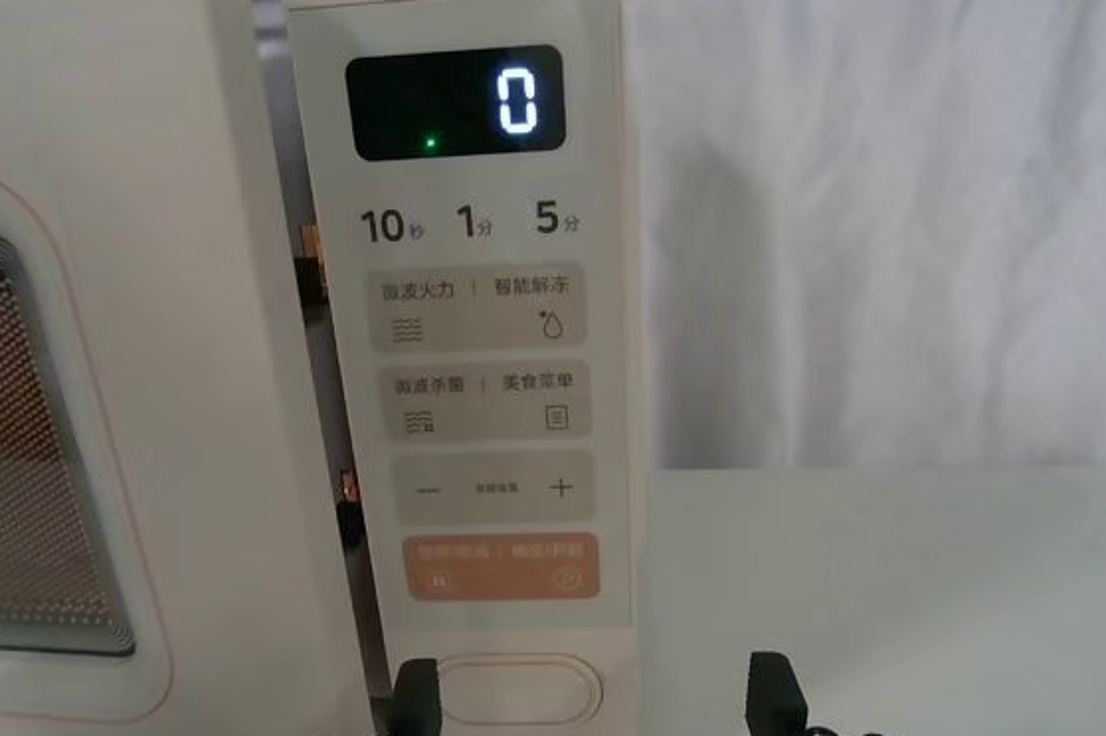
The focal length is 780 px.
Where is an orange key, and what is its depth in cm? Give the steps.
Location: (499, 566)
Edges: (404, 566), (598, 566)
Apparent size = 598 - 404 = 194 px
True size: about 5.9 cm
Depth = focal length * true size / apparent size = 780 * 5.9 / 194 = 23.7 cm
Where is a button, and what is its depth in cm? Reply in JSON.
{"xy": [513, 693], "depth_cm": 25.2}
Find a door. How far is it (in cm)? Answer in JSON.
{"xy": [183, 339], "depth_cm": 16.2}
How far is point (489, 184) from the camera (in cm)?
19.5
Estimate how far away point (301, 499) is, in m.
0.175
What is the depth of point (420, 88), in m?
0.188
